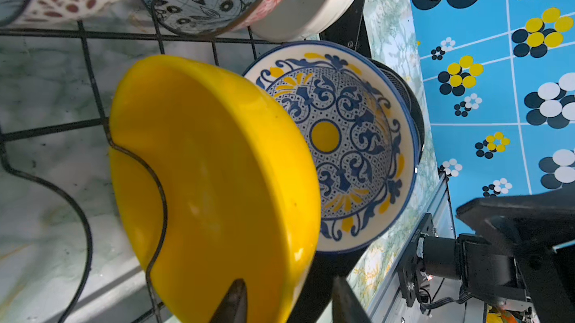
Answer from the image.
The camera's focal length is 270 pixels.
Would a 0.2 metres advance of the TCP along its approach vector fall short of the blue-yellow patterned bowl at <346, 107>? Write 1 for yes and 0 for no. 0
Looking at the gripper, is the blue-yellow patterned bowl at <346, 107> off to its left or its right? Right
